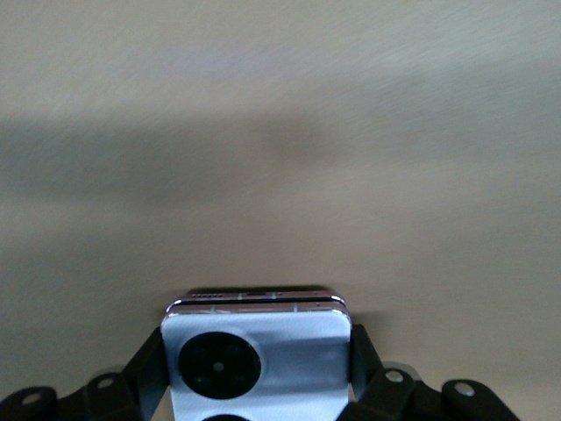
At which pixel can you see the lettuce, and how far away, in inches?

Not visible

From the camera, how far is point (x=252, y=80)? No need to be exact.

5 inches

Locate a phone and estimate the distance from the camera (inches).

(x=259, y=352), 5 inches

